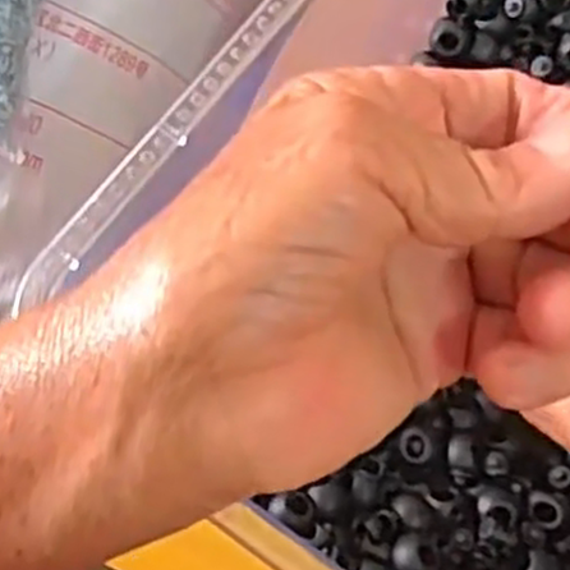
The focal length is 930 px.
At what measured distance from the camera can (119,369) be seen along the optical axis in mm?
172

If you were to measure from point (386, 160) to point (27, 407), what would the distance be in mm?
84

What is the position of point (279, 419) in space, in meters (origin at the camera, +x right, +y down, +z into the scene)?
(-0.001, 0.026, 0.180)

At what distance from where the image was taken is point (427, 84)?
213mm

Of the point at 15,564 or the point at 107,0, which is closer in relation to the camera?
the point at 15,564

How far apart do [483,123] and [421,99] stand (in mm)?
17

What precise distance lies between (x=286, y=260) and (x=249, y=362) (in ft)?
0.067

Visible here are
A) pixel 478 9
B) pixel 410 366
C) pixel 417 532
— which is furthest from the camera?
pixel 478 9

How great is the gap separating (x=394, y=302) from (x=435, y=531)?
0.150m

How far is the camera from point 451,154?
18.6 cm

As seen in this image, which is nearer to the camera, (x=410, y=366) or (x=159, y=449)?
(x=159, y=449)

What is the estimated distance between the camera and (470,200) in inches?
7.21

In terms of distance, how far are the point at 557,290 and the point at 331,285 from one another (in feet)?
0.143

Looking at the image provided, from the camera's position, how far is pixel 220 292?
6.62 inches

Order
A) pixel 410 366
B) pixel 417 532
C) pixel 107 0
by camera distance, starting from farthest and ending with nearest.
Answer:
1. pixel 107 0
2. pixel 417 532
3. pixel 410 366

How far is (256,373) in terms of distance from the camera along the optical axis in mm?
176

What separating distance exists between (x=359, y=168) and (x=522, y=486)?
0.213m

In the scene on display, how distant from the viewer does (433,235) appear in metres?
0.186

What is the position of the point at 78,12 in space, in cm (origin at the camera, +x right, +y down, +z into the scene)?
(-11.4, -15.2, 50.3)

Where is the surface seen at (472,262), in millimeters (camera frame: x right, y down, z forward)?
(42, -5, 223)

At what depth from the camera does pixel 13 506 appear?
18.5 centimetres

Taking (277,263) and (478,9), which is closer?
(277,263)

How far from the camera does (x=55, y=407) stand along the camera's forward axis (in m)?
0.178
